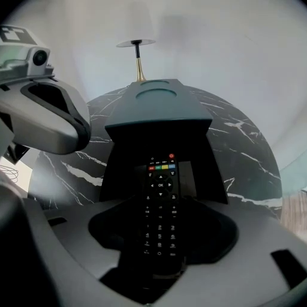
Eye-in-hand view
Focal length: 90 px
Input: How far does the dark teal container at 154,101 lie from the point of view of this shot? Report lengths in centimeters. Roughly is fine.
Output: 14
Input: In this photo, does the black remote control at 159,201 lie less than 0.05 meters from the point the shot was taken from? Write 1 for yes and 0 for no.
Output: 0
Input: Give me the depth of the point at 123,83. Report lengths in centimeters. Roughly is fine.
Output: 52
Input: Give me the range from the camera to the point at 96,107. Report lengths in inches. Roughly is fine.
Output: 13
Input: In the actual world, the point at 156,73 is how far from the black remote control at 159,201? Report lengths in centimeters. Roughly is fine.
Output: 58
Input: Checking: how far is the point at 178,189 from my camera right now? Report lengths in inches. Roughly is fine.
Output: 4
